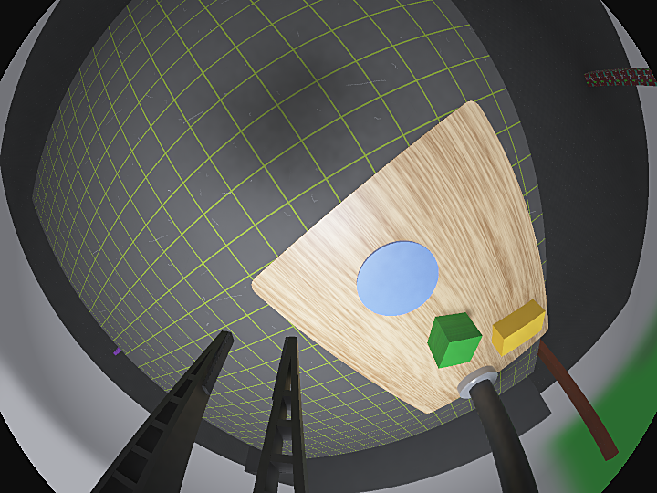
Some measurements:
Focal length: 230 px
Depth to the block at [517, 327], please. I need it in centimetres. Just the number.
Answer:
25.1
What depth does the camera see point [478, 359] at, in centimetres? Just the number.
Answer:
31.8
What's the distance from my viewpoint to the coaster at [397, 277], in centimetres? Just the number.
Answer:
24.6
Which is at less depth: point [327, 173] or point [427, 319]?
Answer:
point [327, 173]
